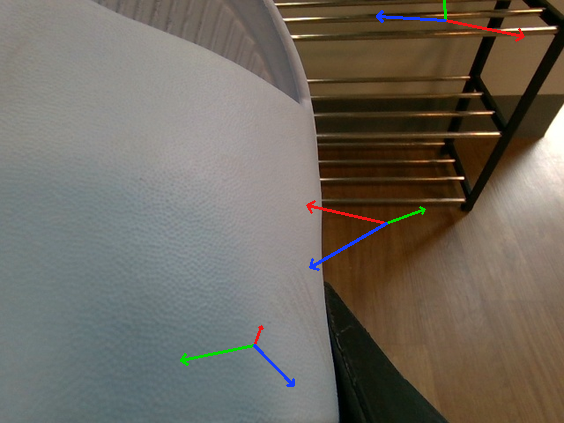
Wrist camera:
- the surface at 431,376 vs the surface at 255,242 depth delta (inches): 17
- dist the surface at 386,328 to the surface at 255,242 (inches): 21
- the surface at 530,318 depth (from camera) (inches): 22
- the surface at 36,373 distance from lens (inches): 2
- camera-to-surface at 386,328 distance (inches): 22
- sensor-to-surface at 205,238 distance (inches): 2
